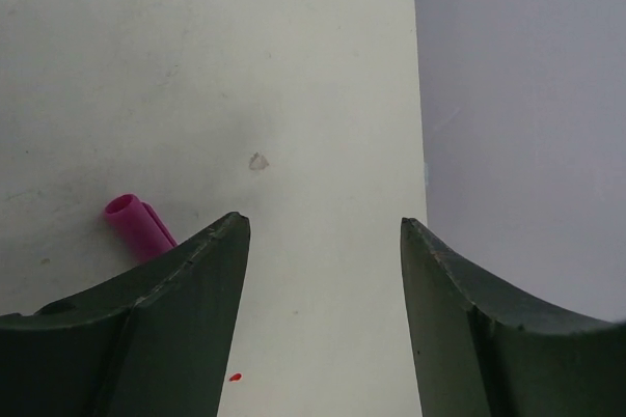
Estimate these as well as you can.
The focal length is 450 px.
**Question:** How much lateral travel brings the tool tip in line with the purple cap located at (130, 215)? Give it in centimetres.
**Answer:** Left 6.0 centimetres

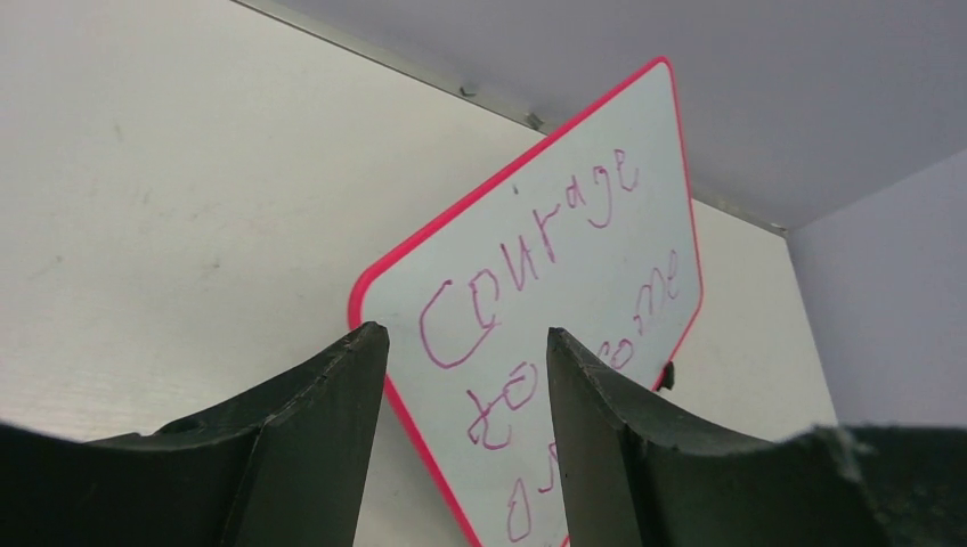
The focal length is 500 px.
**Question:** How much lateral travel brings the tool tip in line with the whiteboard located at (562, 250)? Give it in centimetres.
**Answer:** Right 6.3 centimetres

